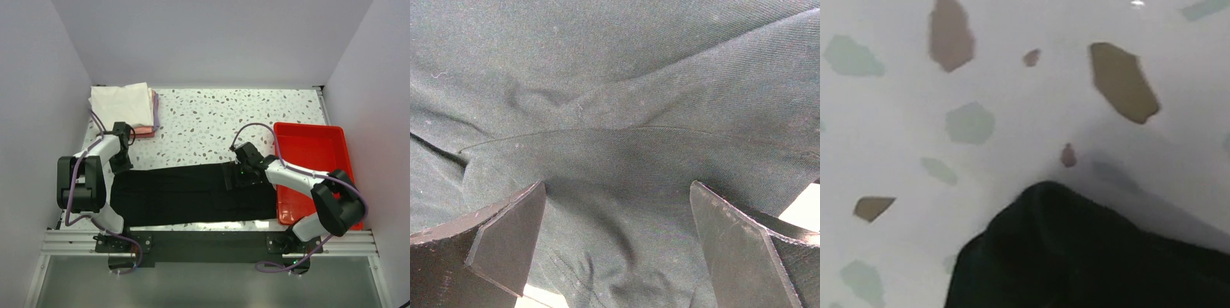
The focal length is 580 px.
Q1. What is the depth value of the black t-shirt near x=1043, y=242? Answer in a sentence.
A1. The range from the camera to the black t-shirt near x=1043, y=242 is 15.7cm.

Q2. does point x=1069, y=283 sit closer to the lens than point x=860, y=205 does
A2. yes

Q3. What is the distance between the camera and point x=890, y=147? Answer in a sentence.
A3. The camera sees point x=890, y=147 at a depth of 16.8cm.

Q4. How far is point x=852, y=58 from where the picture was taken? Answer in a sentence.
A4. Point x=852, y=58 lies at roughly 15.7cm from the camera.

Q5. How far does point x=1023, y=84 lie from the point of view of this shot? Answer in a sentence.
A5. The distance between the lens and point x=1023, y=84 is 14.0cm.

